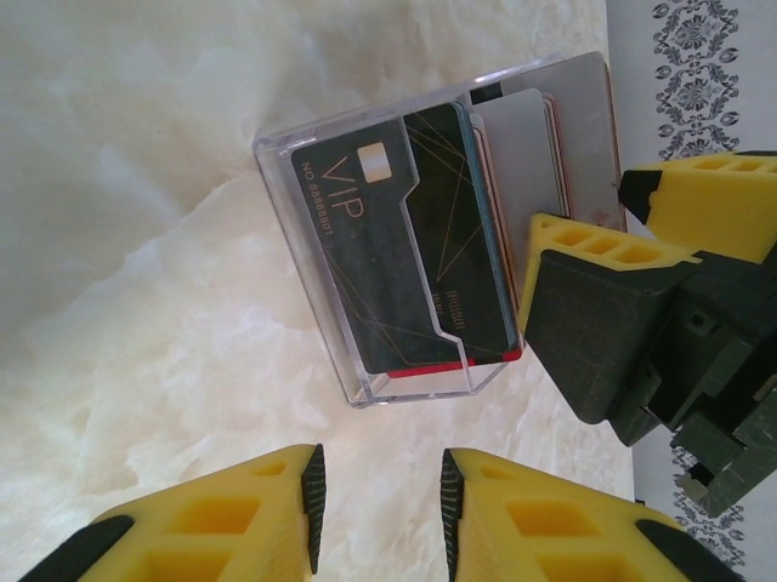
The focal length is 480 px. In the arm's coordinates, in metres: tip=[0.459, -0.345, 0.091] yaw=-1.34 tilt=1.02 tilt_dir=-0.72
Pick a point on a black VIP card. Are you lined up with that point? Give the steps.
Black VIP card: pixel (357, 176)
Where the gripper would land if lowered straight down: (190, 422)
Gap right in the picture ≈ 0.034 m
Gap up in the picture ≈ 0.074 m
Picture right, in the arm's axes = (cos(yaw), sin(yaw)) = (cos(-1.34), sin(-1.34)) = (0.229, -0.973)
Picture up, in the arm's axes = (-sin(yaw), cos(yaw)) = (0.973, 0.229)
Move = gap right × picture right + gap up × picture up = 0.034 × (0.229, -0.973) + 0.074 × (0.973, 0.229) = (0.080, -0.016) m
Target = tip + move = (0.459, -0.345) + (0.080, -0.016) = (0.539, -0.361) m
Distance to move = √(0.080² + (-0.016)²) = 0.082 m
Lined up (within 0.02 m)? 0.082 ≥ 0.02, so no
